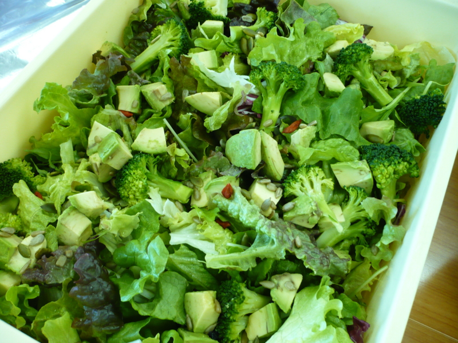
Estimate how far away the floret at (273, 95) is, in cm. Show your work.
Endpoints: (269, 61), (269, 133)
True size ≈ 6.4 cm
Size in the image = 133 - 61 = 72 px
Focal length ≈ 460 px
Distance from the camera = focal length · true size / size in the image = 460 · 6.4 / 72 = 40.9 cm
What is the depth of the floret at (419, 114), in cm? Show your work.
Endpoints: (409, 127), (442, 94)
True size ≈ 4.1 cm
Size in the image = √((442 - 409)² + (127 - 94)²) = 47 px
Distance from the camera = focal length · true size / size in the image = 460 · 4.1 / 47 = 40.1 cm
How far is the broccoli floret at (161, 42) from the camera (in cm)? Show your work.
Endpoints: (130, 64), (187, 39)
True size ≈ 6.2 cm
Size in the image = √((187 - 130)² + (64 - 39)²) = 62 px
Distance from the camera = focal length · true size / size in the image = 460 · 6.2 / 62 = 46.0 cm
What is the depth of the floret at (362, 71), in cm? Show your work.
Endpoints: (356, 43), (381, 106)
True size ≈ 6.2 cm
Size in the image = √((381 - 356)² + (106 - 43)²) = 68 px
Distance from the camera = focal length · true size / size in the image = 460 · 6.2 / 68 = 41.9 cm
